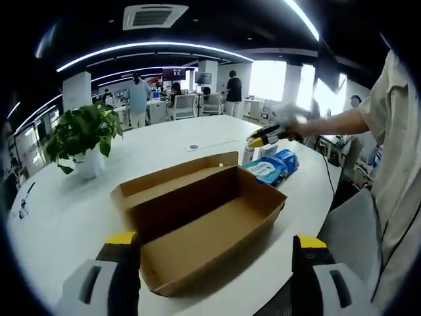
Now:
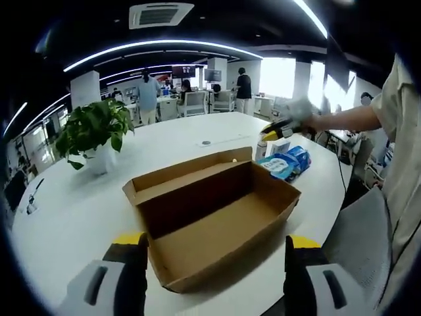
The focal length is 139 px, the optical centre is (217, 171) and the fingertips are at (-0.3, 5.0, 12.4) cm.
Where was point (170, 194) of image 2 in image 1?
[158, 199]
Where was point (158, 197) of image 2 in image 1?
[147, 202]
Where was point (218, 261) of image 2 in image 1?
[204, 265]
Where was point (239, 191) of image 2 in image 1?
[225, 196]
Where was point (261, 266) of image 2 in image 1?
[247, 270]
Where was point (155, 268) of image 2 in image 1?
[143, 272]
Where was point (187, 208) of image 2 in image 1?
[174, 213]
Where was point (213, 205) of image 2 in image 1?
[200, 209]
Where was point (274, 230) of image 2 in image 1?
[260, 235]
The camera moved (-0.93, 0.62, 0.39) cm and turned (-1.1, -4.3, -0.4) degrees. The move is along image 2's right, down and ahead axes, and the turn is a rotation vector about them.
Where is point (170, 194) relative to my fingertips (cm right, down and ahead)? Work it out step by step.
Match in image 1: (158, 199)
Lens distortion: small
With the camera's turn undone = (158, 199) rotated by (1.1, 4.3, 0.4) degrees = (170, 195)
Parallax in y = 195 − 194 = 1 px, too small to triangulate
Estimated depth ≈ 24.7 cm
Right of the camera ≈ -8.8 cm
Down from the camera ≈ 4.3 cm
Offset = (right, down, depth) − fingertips = (-8.8, 4.3, 24.7) − (-0.3, 5.0, 12.4) = (-8.5, -0.7, 12.3) cm
Is that point where the fingertips would close? no
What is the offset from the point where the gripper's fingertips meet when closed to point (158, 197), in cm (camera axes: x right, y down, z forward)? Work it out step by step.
Match in image 1: (147, 202)
Lens distortion: too large to triangulate
Estimated depth ≈ 23.6 cm
Right of the camera ≈ -10.7 cm
Down from the camera ≈ 4.8 cm
Offset = (right, down, depth) − fingertips = (-10.7, 4.8, 23.6) − (-0.3, 5.0, 12.4) = (-10.4, -0.2, 11.2) cm
Is that point where the fingertips would close? no
